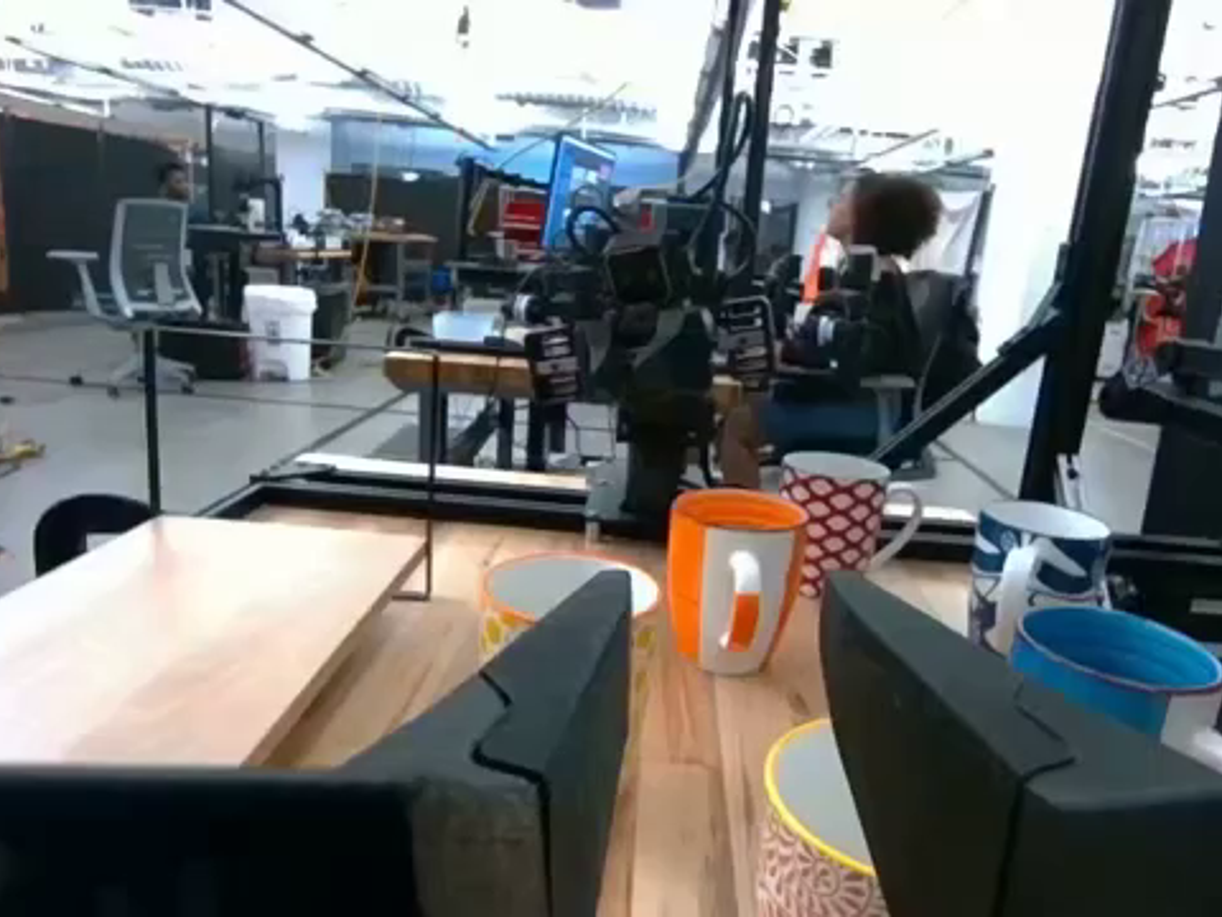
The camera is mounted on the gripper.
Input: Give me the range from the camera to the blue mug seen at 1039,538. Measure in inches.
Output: 20.6 inches
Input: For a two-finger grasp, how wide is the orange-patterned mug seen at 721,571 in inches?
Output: 3.2 inches
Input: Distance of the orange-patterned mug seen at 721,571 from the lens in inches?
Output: 19.5 inches
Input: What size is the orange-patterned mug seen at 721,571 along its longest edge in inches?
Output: 4.6 inches
